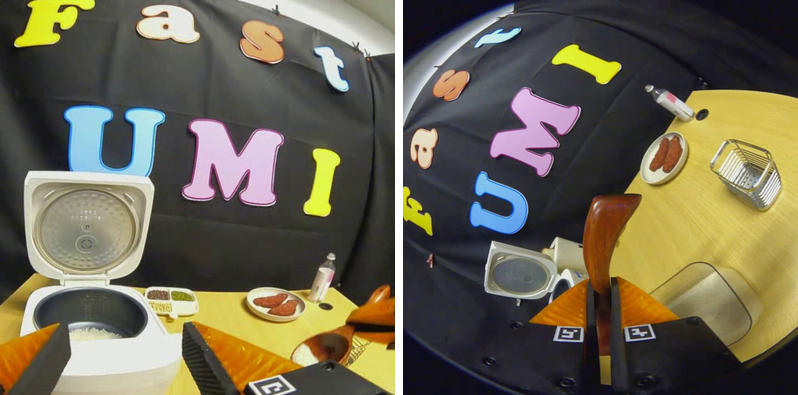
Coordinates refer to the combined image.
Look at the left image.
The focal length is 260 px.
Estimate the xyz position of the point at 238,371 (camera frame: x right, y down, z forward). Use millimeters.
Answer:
(24, 82, 87)

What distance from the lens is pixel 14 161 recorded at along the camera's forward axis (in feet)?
2.232

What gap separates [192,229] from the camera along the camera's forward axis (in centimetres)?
88.6

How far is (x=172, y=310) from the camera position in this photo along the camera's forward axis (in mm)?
668

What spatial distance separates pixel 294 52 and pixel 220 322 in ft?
3.834

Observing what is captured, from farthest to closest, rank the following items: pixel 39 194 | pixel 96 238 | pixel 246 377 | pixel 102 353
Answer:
pixel 96 238 → pixel 39 194 → pixel 102 353 → pixel 246 377

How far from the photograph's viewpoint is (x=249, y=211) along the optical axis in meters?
0.920

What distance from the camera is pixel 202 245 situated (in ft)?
2.954

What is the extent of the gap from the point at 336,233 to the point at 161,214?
2.624ft

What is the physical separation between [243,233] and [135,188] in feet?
1.859

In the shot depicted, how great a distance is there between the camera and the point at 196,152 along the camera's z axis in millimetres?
860

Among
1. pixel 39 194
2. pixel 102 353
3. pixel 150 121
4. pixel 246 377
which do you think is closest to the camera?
pixel 246 377

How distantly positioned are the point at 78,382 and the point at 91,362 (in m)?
0.035

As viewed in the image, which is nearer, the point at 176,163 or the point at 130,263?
the point at 130,263

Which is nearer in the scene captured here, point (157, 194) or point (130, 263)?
point (130, 263)

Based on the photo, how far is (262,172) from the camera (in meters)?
0.912

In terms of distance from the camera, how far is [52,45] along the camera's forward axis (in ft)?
2.167

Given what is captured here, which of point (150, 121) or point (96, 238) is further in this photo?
point (150, 121)

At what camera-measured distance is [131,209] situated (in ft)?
1.558

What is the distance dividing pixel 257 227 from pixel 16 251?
0.873 m

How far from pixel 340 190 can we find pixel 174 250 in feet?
2.543

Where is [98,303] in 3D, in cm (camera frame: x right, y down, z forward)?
(-19.4, 25.4, 46.9)

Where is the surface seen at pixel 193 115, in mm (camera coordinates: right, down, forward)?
(-1, -316, 843)
